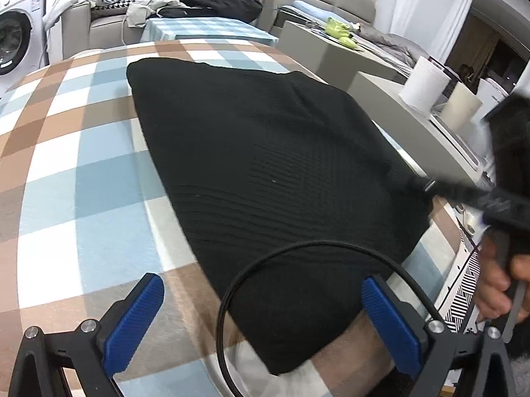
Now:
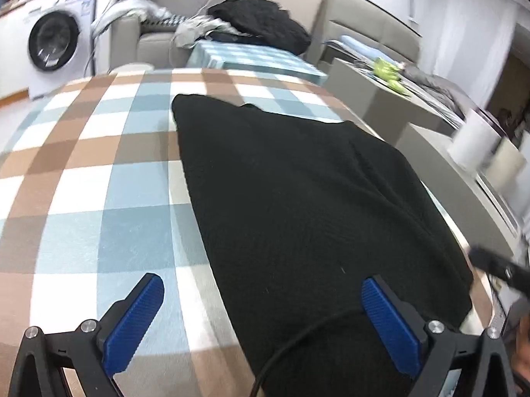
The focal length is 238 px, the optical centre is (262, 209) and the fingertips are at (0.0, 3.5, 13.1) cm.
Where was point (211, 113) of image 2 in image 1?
[164, 72]
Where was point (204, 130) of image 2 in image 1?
[158, 91]
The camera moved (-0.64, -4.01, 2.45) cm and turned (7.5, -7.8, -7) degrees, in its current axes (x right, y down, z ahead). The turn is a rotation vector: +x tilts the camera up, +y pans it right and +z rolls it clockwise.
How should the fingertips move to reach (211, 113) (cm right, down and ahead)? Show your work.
Match in image 1: (164, 72)
Lens distortion: too large to triangulate
Depth ≈ 31.6 cm
Right of the camera ≈ -7.2 cm
Down from the camera ≈ -13.8 cm
Offset = (right, down, depth) − fingertips = (-7.2, -13.8, 31.6) − (0.0, 3.5, 13.1) = (-7.2, -17.3, 18.5) cm
Between the fingers? no
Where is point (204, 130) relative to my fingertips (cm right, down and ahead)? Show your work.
Match in image 1: (158, 91)
Lens distortion: too large to triangulate
Depth ≈ 28.5 cm
Right of the camera ≈ -7.4 cm
Down from the camera ≈ -10.0 cm
Offset = (right, down, depth) − fingertips = (-7.4, -10.0, 28.5) − (0.0, 3.5, 13.1) = (-7.4, -13.5, 15.4) cm
Between the fingers? no
